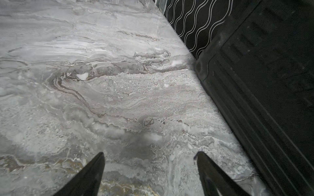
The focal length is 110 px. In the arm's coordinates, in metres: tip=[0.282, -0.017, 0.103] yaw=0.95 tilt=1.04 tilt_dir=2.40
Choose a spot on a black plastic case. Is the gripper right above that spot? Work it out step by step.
Black plastic case: at (271, 85)
Where the gripper would land: (140, 163)
Gap right in the image ≈ 0.161 m
Gap up in the image ≈ 0.086 m
Image right, in the arm's axes = (cos(yaw), sin(yaw)) = (cos(0.95), sin(0.95)) = (0.582, 0.813)
Image up, in the arm's axes = (-sin(yaw), cos(yaw)) = (-0.813, 0.582)
Move = gap right · image right + gap up · image up = 0.161 · (0.582, 0.813) + 0.086 · (-0.813, 0.582) = (0.024, 0.181) m
Target = tip + move = (0.282, -0.017) + (0.024, 0.181) = (0.306, 0.164) m
Length of the move = √(0.024² + 0.181²) = 0.183 m
Lined up (within 0.02 m)? 0.183 ≥ 0.02, so no
